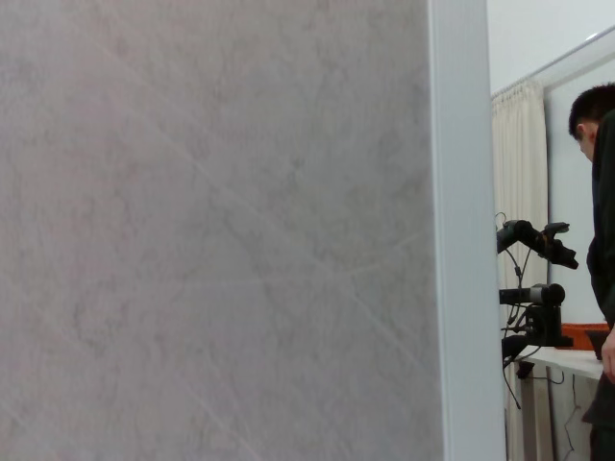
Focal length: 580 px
The distance between the lens and point column 477, row 128 is 551 millimetres.
The z-distance from the camera to the grey wall panel at column 212, row 230 is 505 millimetres.
The real-world distance between point column 401, row 443 and the grey wall panel at column 212, row 230 is approximately 252 millimetres.
As for point column 314, row 181 and point column 524, row 417, the farther away is point column 524, row 417.
The distance between the camera and point column 401, row 443 comes out to 521 millimetres.
As for point column 558, row 376 and point column 78, row 189, the farther away is point column 558, row 376.
Relative to the camera, point column 448, row 421 sits at a depth of 527 millimetres.
